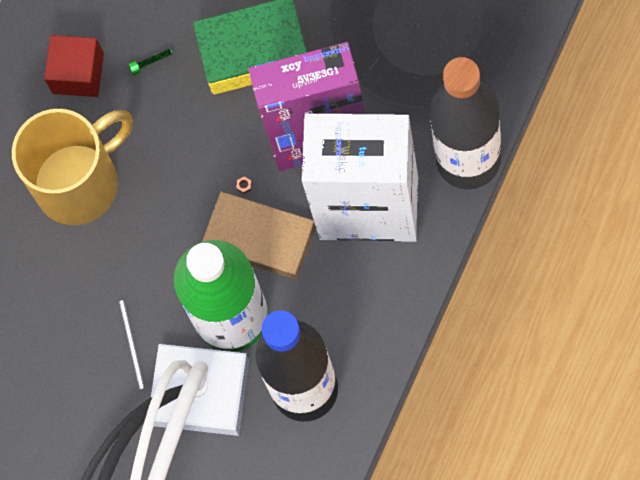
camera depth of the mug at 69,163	2.3 meters
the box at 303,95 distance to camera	2.1 meters
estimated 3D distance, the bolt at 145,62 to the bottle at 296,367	0.4 meters
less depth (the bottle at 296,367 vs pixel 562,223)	The bottle at 296,367
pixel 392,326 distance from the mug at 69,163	0.3 meters
